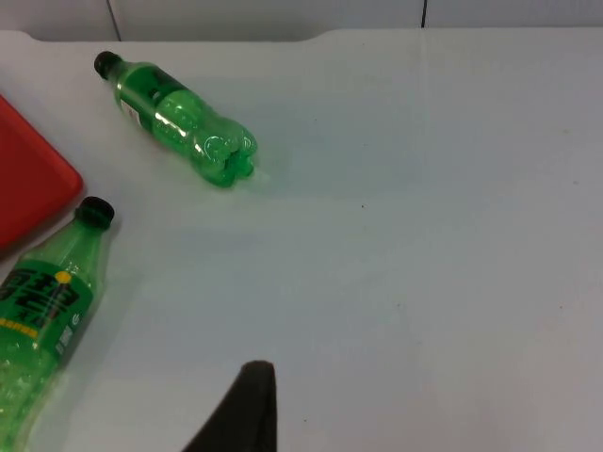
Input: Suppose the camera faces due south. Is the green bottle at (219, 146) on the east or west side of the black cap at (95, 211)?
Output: west
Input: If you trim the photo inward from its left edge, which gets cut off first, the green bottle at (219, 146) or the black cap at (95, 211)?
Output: the black cap
